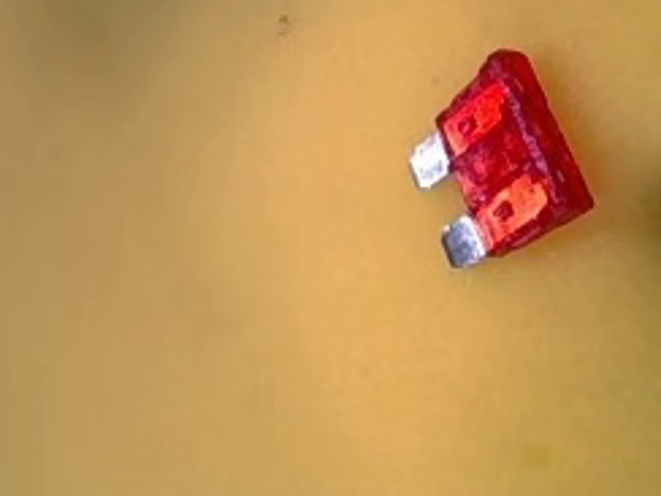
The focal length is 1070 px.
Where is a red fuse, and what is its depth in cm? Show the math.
Location: (507, 155)
Edge pixels: (458, 93), (528, 243)
Span in pixels = sqrt((528 - 458)**2 + (243 - 93)**2) = 166 px
Real span ~ 1.7 cm
Distance from the camera = focal length * real span / span in pixels = 1070 * 1.7 / 166 = 11.0 cm
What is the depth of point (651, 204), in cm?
10.0
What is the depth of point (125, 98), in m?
0.173
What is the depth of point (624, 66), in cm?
10.3
